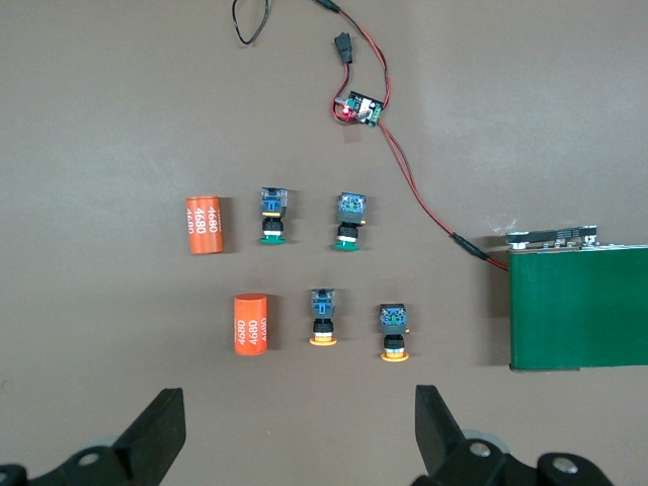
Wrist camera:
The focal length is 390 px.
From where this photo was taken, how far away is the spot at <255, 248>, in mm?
583 millimetres
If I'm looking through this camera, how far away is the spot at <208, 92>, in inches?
22.1 inches
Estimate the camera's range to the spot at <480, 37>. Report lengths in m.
0.526 metres
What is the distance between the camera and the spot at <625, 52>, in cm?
51.4 centimetres
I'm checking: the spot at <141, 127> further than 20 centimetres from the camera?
yes
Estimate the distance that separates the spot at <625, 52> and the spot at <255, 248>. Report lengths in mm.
566 millimetres
